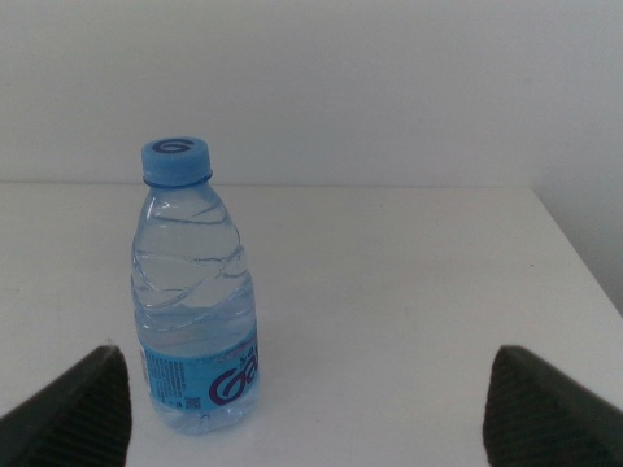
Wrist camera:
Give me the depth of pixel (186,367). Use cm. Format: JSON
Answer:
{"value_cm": 29.6}
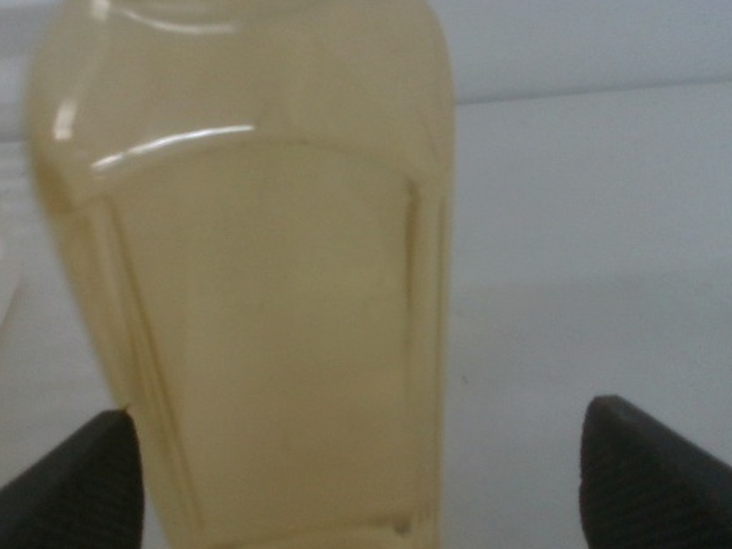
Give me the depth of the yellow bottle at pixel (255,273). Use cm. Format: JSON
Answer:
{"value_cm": 27.4}
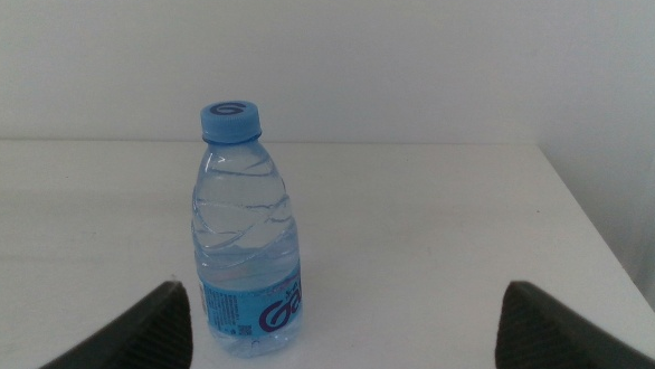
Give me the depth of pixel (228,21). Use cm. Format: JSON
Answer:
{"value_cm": 58.1}
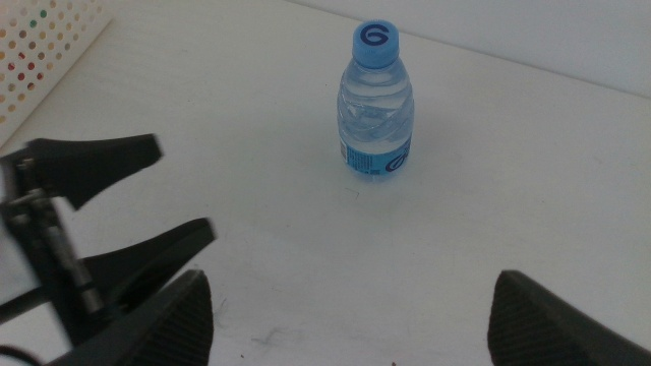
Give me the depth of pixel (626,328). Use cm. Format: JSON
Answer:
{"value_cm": 37.1}
